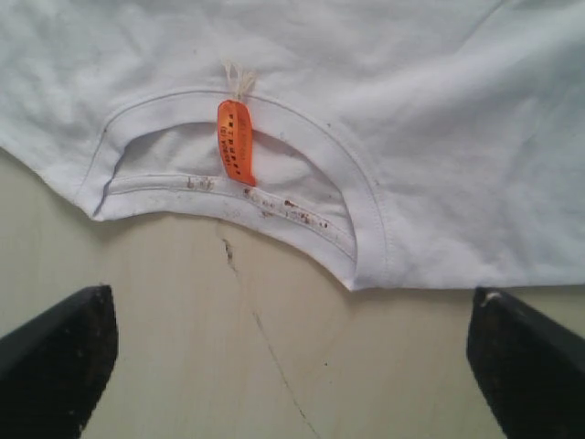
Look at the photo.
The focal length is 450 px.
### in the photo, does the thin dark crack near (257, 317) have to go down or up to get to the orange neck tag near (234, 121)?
up

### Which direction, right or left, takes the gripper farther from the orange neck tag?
right

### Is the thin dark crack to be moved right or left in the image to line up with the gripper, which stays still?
right

